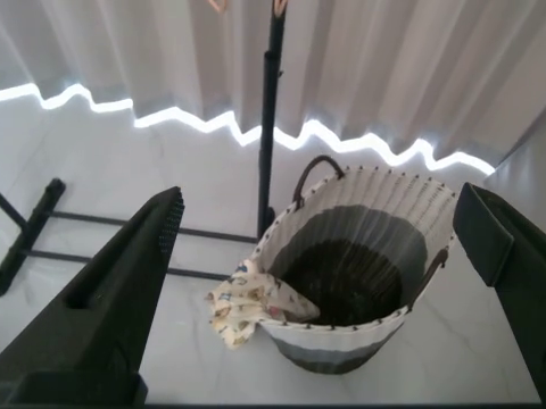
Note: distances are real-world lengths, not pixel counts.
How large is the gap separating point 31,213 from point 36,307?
330mm

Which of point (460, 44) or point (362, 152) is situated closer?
point (460, 44)

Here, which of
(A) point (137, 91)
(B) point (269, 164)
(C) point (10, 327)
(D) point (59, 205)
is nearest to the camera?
(B) point (269, 164)

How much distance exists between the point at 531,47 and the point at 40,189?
5.493 feet

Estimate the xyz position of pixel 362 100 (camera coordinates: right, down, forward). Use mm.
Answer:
(350, -406, 1415)

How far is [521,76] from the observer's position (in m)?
1.189

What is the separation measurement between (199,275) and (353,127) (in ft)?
2.752

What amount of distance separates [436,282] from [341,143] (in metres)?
0.641

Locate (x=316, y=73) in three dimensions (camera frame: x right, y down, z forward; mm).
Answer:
(165, -488, 1357)

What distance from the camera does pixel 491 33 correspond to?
110.2 centimetres

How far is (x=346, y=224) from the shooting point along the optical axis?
3.282 feet

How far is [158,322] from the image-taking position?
1.049 meters

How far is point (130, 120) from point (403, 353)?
1.275 metres

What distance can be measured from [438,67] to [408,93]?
139mm

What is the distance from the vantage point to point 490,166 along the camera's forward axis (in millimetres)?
1474

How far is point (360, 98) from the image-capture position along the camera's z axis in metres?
1.408

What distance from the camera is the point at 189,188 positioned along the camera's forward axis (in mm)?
1313

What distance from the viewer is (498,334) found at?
1088mm

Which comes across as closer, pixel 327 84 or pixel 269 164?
pixel 269 164

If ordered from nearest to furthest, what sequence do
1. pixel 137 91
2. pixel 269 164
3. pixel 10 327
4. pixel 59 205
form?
pixel 269 164
pixel 10 327
pixel 59 205
pixel 137 91

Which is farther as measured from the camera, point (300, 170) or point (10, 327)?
point (300, 170)

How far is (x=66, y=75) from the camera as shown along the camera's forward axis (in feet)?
4.828

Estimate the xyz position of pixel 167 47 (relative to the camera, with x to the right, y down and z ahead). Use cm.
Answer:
(-37.7, -56.8, 134.1)
